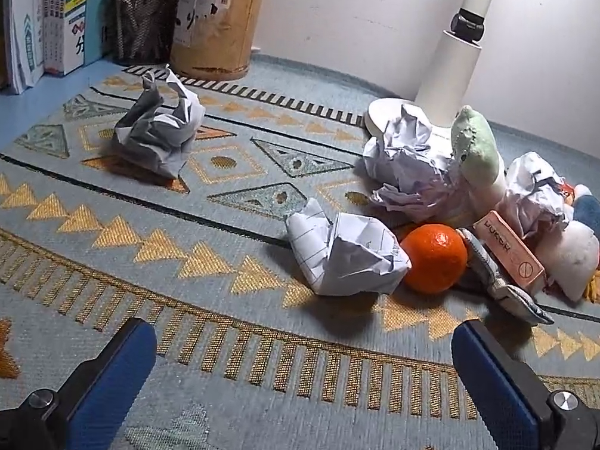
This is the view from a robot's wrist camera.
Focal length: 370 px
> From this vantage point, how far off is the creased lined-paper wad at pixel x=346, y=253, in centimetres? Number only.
16.3
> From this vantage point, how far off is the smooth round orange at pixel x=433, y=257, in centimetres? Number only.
18.6
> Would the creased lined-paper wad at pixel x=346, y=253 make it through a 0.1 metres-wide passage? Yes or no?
Yes
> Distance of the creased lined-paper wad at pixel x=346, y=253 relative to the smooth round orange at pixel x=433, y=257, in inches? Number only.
2.2
